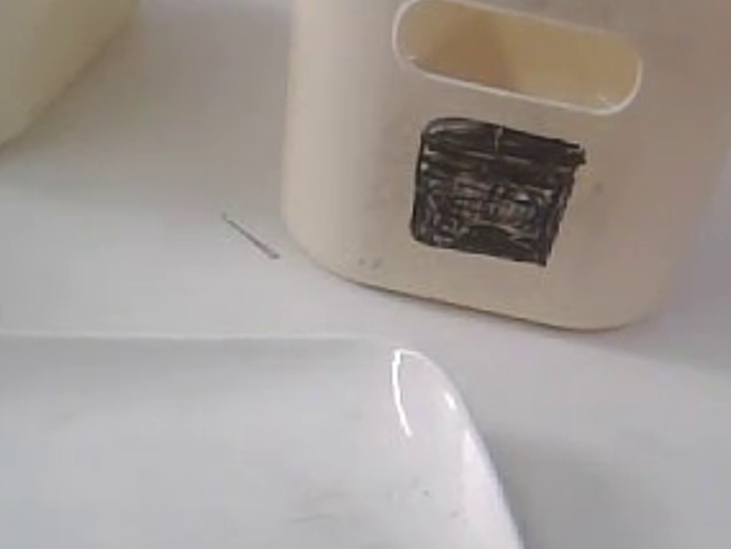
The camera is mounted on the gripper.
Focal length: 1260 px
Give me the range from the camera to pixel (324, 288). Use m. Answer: It's about 0.470 meters away.
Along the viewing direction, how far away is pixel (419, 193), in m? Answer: It's roughly 0.433 meters from the lens.
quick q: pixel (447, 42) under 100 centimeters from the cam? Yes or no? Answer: yes
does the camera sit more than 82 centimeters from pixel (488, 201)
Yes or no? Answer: no
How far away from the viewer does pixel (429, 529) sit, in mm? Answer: About 361 millimeters from the camera.
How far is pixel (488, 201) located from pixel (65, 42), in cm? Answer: I get 22.1 centimeters.
